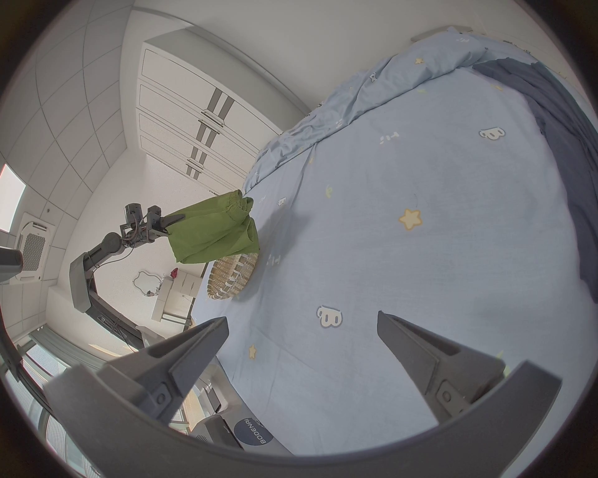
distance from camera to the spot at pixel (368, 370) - 16 centimetres
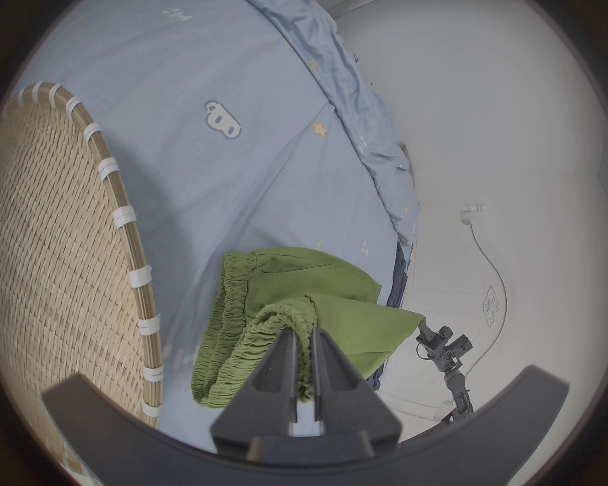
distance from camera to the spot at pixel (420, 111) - 86 centimetres
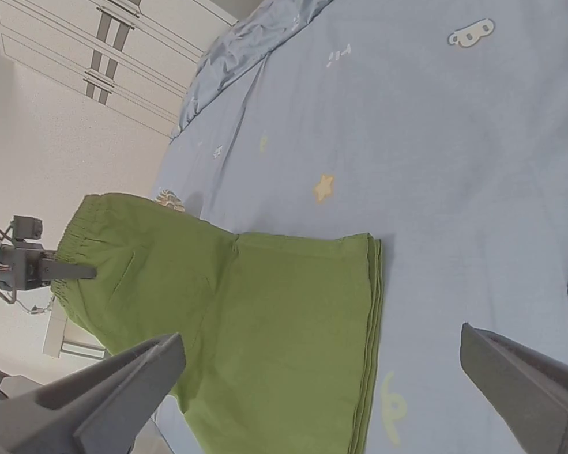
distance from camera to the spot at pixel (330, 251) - 29 centimetres
